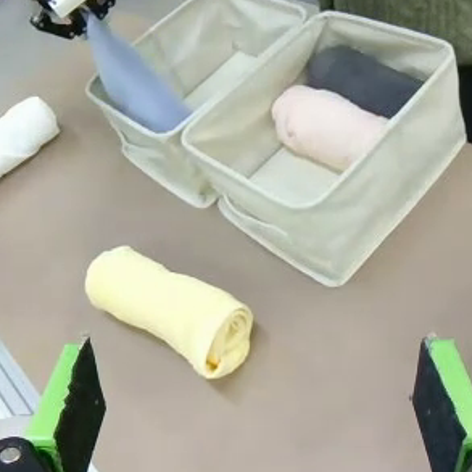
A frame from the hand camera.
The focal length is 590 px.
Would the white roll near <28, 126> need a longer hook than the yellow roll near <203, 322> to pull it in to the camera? yes
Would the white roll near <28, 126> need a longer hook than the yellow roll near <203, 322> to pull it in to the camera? yes
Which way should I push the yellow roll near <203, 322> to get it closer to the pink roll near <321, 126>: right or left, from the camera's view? right
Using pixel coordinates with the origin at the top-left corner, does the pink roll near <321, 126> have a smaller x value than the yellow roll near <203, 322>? no
